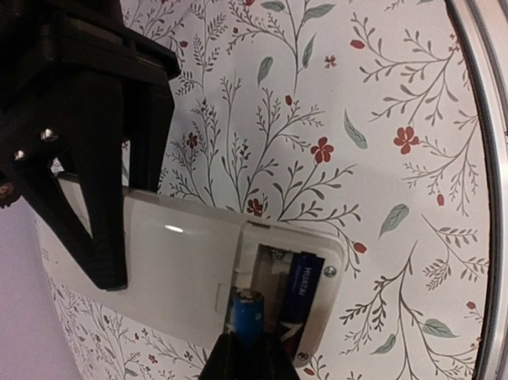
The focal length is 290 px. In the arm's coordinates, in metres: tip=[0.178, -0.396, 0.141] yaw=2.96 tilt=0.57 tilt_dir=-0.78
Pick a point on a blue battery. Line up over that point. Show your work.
Blue battery: at (249, 316)
Going straight down, the gripper lands at: (249, 346)
Error right in the picture ≈ 0.002 m
Error up in the picture ≈ 0.016 m
Picture right, in the arm's axes = (cos(yaw), sin(yaw)) = (cos(2.96), sin(2.96)) = (-0.984, 0.181)
Picture up, in the arm's axes = (-sin(yaw), cos(yaw)) = (-0.181, -0.984)
Move = error right × picture right + error up × picture up = 0.002 × (-0.984, 0.181) + 0.016 × (-0.181, -0.984) = (-0.005, -0.015) m
New position = tip + move = (0.178, -0.396) + (-0.005, -0.015) = (0.173, -0.411) m
Distance to move = √((-0.005)² + (-0.015)²) = 0.016 m
Already lined up (within 0.02 m)? 0.016 < 0.02, so yes
